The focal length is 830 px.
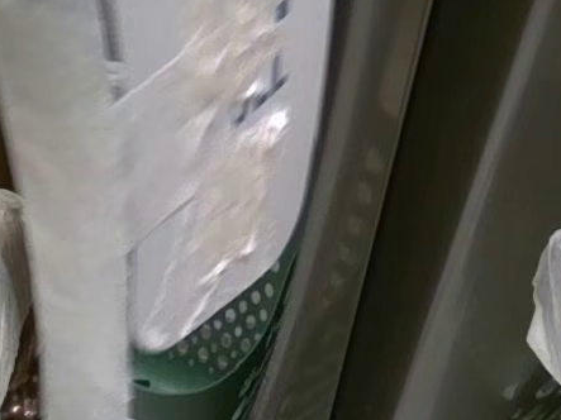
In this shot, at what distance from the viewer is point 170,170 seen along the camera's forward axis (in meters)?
0.103

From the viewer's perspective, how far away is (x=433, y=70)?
9.58 inches

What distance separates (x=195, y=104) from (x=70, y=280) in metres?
0.027

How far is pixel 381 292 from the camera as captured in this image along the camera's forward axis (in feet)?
0.996

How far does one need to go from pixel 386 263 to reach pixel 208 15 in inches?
8.11

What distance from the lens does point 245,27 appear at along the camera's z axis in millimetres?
107

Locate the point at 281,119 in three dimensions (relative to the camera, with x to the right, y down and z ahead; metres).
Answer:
(0.000, -0.013, 0.126)

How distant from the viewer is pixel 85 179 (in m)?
0.093

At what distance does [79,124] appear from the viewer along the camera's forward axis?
0.292 feet

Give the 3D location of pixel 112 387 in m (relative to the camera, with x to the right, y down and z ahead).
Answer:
(-0.024, 0.025, 0.112)

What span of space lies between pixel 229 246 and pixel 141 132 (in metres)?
0.035

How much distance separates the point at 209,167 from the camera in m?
0.112

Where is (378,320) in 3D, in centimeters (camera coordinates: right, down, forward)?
(3.6, 4.2, 31.3)

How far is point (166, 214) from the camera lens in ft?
0.347

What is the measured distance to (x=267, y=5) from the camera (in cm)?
11.1
